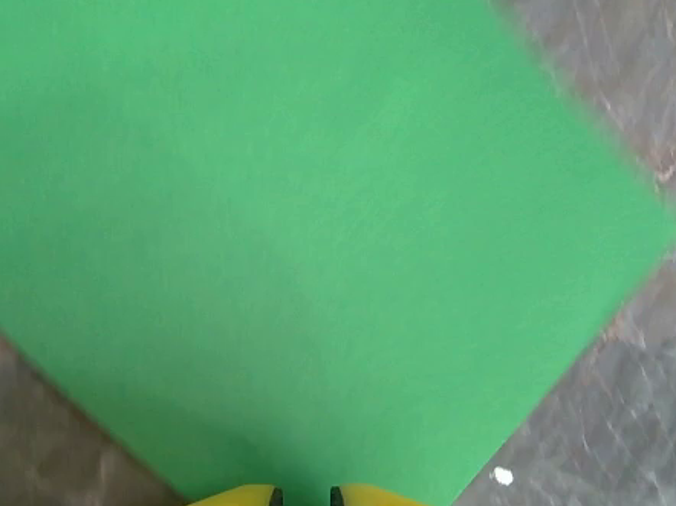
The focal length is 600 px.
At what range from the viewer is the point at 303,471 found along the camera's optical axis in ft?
0.30

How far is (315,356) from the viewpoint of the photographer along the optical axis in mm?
89

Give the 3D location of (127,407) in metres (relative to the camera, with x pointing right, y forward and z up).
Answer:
(-0.028, 0.076, -0.020)

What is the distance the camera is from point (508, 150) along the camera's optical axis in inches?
4.50

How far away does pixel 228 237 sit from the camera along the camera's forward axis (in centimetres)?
7.9

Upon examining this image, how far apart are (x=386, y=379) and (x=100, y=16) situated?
0.220 ft

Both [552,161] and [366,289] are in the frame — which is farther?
[552,161]

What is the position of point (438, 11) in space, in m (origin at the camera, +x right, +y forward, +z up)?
(0.016, 0.101, 0.039)

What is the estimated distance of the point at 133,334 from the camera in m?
0.07

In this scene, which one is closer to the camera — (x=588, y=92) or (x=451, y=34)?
(x=451, y=34)

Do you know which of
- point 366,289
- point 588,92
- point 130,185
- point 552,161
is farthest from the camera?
point 588,92

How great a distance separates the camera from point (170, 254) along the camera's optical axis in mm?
75

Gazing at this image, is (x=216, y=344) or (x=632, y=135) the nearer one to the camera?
(x=216, y=344)

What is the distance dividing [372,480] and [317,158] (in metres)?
0.06

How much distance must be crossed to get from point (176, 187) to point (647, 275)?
0.498ft

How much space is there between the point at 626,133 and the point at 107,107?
0.14 metres

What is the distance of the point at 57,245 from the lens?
0.223 ft

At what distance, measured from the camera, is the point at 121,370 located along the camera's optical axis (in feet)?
0.24

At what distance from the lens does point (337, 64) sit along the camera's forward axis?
3.43 inches

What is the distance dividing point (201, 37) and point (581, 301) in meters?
0.10

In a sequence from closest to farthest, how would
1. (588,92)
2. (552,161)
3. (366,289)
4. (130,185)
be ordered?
1. (130,185)
2. (366,289)
3. (552,161)
4. (588,92)

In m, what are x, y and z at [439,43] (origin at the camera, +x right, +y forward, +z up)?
(0.016, 0.101, 0.034)
